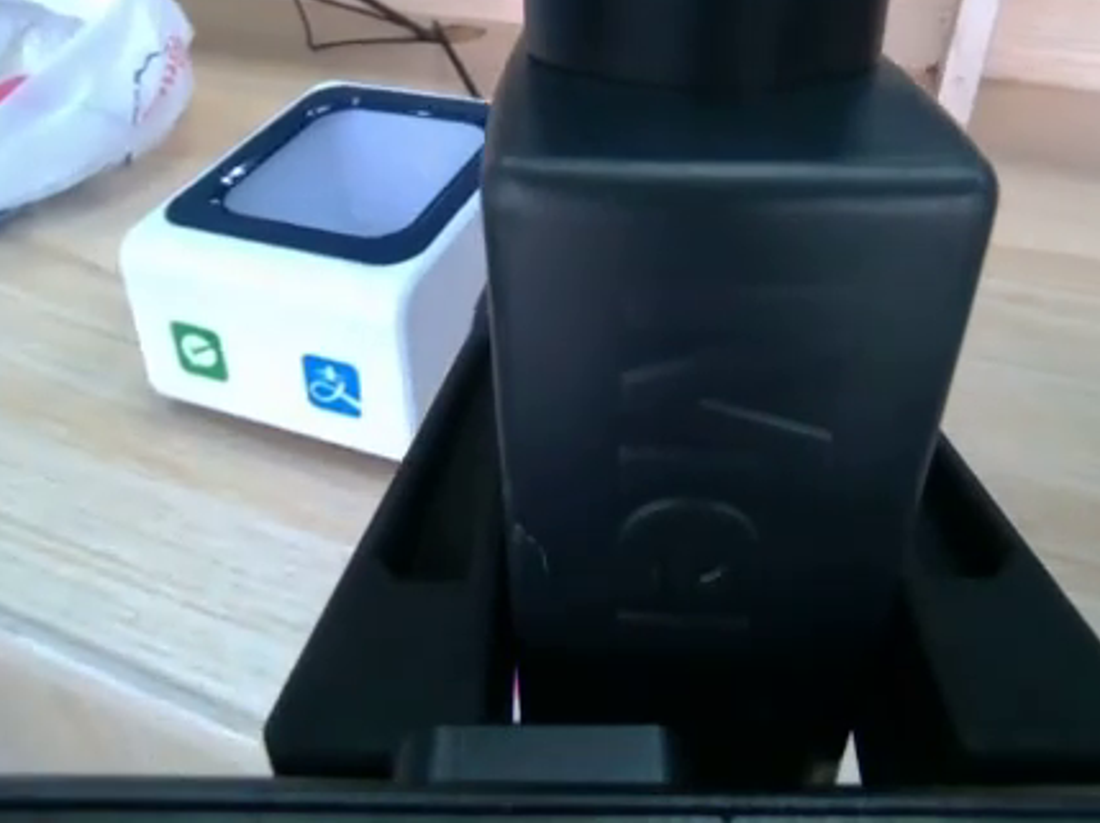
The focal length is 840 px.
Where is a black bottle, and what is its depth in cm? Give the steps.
Location: (742, 191)
Endpoints: (493, 311), (967, 311)
Size in pixels = 967 − 493 = 474 px
Physical size ≈ 3.4 cm
Distance = focal length × physical size ÷ size in pixels = 840 × 3.4 ÷ 474 = 6.0 cm
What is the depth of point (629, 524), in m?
0.071
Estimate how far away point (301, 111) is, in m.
0.281
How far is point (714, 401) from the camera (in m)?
0.065
